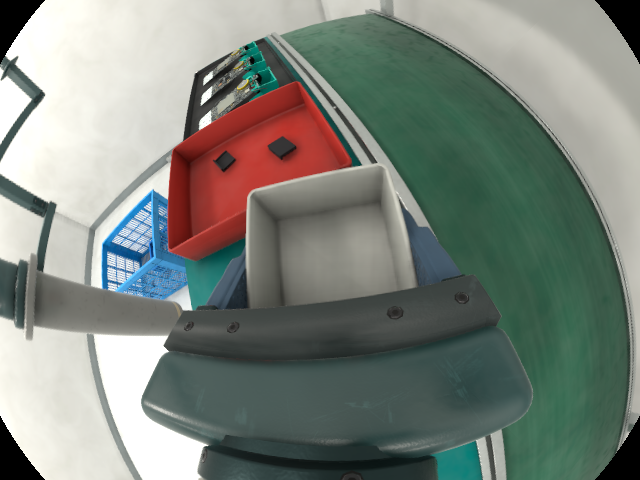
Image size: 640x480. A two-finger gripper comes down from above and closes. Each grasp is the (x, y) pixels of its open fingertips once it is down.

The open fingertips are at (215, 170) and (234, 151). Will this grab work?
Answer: Yes

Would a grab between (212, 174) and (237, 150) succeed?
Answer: Yes

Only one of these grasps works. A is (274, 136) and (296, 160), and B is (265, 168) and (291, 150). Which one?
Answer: A

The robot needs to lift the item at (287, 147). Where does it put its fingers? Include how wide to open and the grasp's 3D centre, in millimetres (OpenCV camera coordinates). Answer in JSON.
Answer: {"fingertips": [[267, 160], [297, 137]], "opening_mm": 48, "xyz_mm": [-46, -112, 252]}

